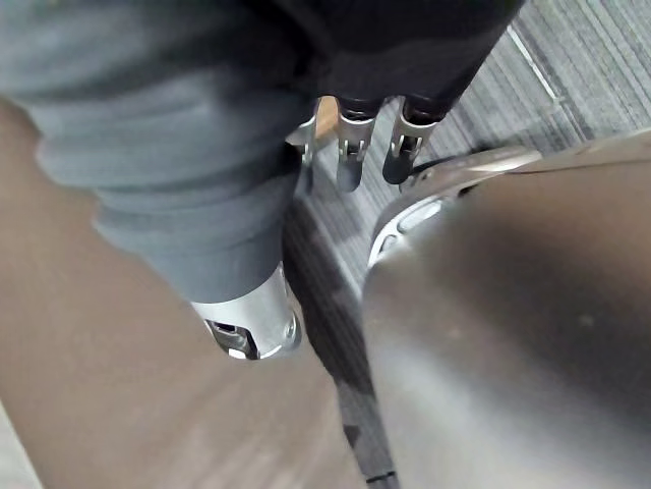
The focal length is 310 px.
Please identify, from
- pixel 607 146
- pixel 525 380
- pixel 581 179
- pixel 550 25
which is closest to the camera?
pixel 525 380

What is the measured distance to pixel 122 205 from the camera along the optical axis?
60 millimetres

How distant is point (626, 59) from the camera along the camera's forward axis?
46.6cm

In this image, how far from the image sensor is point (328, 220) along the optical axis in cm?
64.6

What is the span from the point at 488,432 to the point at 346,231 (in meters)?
0.579

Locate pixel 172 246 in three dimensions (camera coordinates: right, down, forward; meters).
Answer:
(-0.031, -0.002, 0.067)

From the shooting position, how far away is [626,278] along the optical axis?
63 millimetres

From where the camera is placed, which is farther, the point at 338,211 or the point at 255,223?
the point at 338,211

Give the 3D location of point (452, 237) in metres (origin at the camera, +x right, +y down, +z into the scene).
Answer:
(0.051, -0.007, 0.117)

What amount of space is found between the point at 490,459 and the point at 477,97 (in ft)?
1.980

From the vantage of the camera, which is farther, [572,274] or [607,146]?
[607,146]

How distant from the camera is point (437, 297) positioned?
10.0 centimetres

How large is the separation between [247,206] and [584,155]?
0.544ft

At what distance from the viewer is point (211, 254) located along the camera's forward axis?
0.071 m

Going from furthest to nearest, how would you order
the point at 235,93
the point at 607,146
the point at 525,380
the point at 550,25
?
the point at 550,25, the point at 607,146, the point at 525,380, the point at 235,93

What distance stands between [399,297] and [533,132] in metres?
0.556

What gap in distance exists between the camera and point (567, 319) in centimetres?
6.7

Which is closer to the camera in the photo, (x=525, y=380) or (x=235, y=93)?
(x=235, y=93)

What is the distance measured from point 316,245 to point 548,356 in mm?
601

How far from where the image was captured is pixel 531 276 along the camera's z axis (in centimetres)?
7.9

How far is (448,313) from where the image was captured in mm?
93

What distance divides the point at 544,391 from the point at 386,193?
567 mm

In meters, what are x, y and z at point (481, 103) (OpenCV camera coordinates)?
(0.279, -0.259, 0.521)
